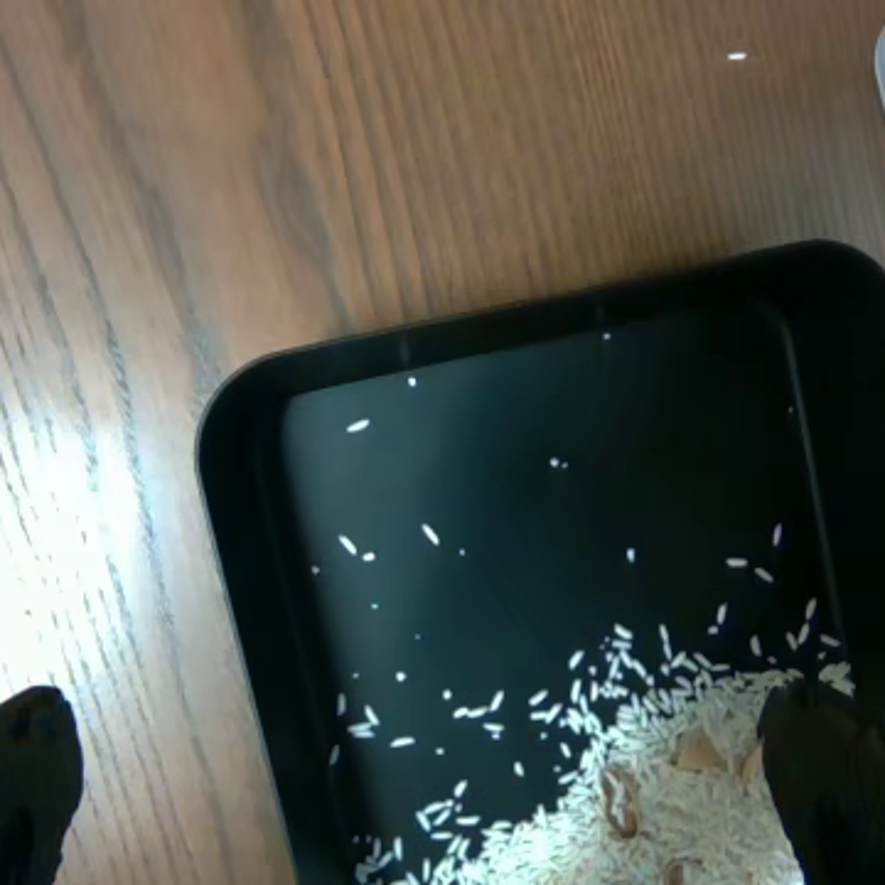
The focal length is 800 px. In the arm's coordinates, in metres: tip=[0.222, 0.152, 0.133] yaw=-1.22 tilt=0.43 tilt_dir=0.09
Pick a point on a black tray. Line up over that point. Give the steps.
Black tray: pixel (714, 384)
Where the gripper would land: (357, 538)
Offset right in the picture ≈ 0.108 m
Offset up in the picture ≈ 0.047 m
Picture right, in the arm's axes = (cos(yaw), sin(yaw)) = (cos(-1.22), sin(-1.22)) = (0.344, -0.939)
Picture up, in the arm's axes = (-sin(yaw), cos(yaw)) = (0.939, 0.344)
Move = offset right × picture right + offset up × picture up = 0.108 × (0.344, -0.939) + 0.047 × (0.939, 0.344) = (0.081, -0.085) m
Goal = tip + move = (0.222, 0.152) + (0.081, -0.085) = (0.303, 0.067) m
Distance to move = √(0.081² + (-0.085)²) = 0.117 m
Lined up before moving (within 0.02 m)? 0.117 ≥ 0.02, so no
